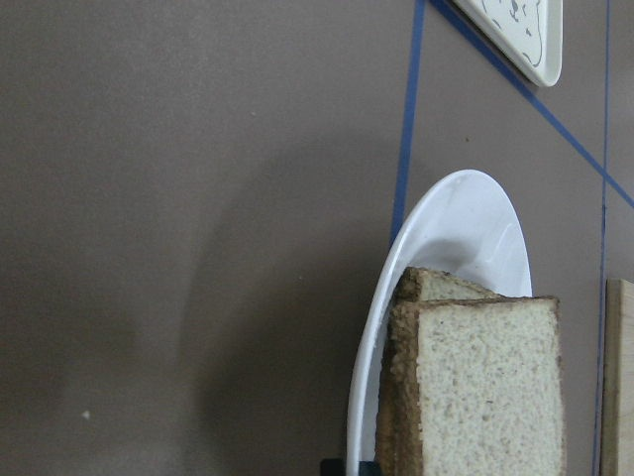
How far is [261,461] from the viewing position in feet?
0.615

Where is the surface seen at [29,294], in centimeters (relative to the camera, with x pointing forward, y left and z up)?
(13.3, 8.4, -1.5)

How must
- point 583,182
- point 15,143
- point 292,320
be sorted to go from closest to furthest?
1. point 15,143
2. point 292,320
3. point 583,182

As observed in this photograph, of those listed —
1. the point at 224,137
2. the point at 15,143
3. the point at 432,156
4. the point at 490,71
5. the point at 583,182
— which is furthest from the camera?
the point at 583,182

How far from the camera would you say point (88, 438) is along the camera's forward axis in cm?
14.3

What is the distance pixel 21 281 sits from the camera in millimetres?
132

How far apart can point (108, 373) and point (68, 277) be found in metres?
0.033

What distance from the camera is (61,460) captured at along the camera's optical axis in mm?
137

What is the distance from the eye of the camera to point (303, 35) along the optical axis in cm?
21.2

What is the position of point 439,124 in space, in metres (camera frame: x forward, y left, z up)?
(0.290, -0.077, 0.073)

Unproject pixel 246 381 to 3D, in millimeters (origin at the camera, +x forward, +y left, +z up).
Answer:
(184, 28, -56)

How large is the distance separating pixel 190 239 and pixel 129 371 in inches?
1.94

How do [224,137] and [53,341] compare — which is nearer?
[53,341]

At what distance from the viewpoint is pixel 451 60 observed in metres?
0.301

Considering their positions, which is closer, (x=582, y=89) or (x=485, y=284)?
(x=485, y=284)

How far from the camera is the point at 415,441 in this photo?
0.170m

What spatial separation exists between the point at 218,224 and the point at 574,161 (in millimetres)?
420

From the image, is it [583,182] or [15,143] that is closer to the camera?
[15,143]

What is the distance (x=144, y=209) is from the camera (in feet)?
0.517

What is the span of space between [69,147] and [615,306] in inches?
22.97

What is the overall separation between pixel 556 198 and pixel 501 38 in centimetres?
16.9

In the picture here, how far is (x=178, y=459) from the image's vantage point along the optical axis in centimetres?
16.3

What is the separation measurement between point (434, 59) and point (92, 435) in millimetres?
267
